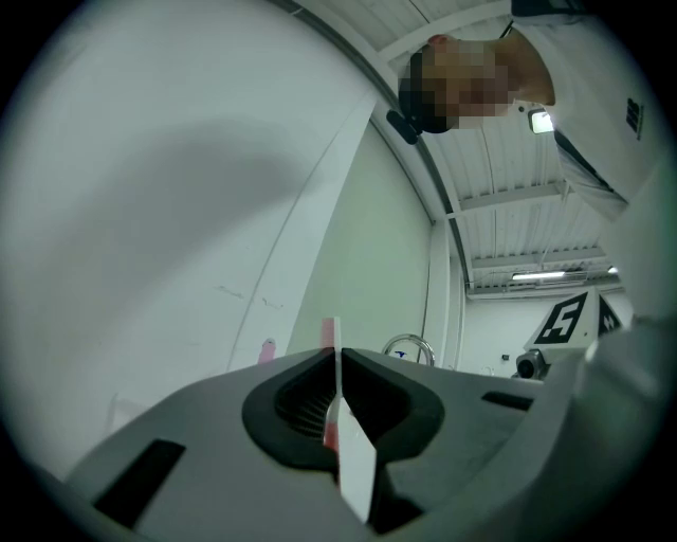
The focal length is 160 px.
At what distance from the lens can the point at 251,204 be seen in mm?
255

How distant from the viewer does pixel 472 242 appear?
2.600 meters

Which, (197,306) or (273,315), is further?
(273,315)

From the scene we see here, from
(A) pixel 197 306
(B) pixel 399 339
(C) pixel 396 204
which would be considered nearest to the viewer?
(A) pixel 197 306

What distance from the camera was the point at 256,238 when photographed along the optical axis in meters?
0.260

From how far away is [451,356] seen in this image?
6.582ft

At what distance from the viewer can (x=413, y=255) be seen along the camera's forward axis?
1312 millimetres

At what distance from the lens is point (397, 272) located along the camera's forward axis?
1.020 m

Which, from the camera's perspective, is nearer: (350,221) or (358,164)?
(350,221)

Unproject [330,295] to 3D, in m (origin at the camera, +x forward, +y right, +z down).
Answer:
(0.564, -0.027, 0.086)

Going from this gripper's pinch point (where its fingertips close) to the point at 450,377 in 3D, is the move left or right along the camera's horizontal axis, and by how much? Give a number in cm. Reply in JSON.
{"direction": "right", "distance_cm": 4.0}

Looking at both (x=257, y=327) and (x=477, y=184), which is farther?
(x=477, y=184)

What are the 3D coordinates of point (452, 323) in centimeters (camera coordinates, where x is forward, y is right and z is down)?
(221.8, 185.0, 83.8)

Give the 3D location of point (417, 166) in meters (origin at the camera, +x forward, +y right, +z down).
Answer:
(1.364, 0.805, -1.072)

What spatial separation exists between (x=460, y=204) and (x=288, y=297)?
2610 mm

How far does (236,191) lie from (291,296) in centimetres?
21.9

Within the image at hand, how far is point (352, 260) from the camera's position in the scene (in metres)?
0.678

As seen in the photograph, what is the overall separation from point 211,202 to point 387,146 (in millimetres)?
1541

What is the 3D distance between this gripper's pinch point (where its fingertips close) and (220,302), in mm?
214

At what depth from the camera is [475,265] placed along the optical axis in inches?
119.71

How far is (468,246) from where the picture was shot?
242.3 centimetres

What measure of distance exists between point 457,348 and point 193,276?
13.105 ft

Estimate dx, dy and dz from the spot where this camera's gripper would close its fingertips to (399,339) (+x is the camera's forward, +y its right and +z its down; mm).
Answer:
(296, 160, 132)

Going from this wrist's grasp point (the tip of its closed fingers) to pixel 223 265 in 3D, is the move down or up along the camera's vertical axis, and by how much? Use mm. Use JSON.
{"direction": "up", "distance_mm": 64}

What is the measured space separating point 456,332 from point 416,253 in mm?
1788

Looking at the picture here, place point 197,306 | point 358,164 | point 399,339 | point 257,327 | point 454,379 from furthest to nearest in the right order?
1. point 358,164
2. point 399,339
3. point 257,327
4. point 197,306
5. point 454,379

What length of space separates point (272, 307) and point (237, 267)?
0.091m
